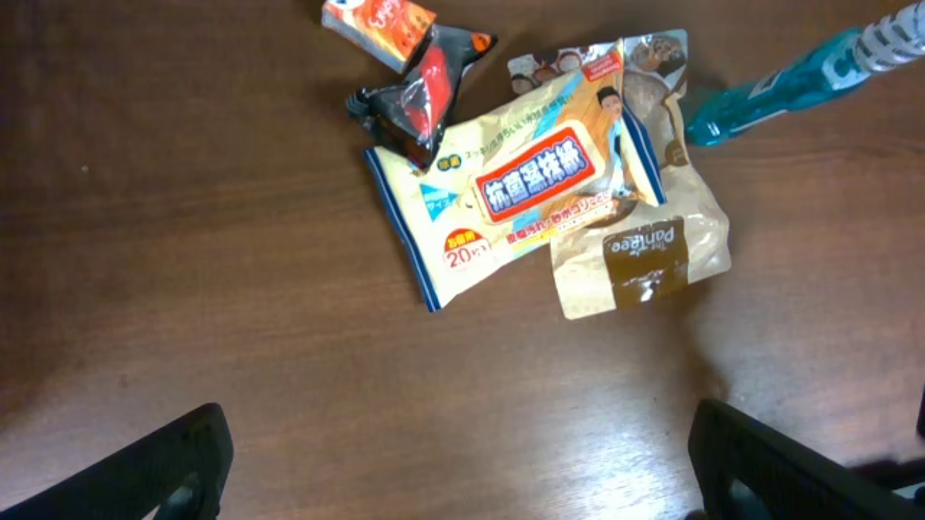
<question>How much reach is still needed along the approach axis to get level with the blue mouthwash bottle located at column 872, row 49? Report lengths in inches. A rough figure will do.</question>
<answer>approximately 10 inches</answer>
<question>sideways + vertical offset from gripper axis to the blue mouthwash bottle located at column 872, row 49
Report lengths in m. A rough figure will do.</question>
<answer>0.26 meters to the right, then 0.06 meters up</answer>
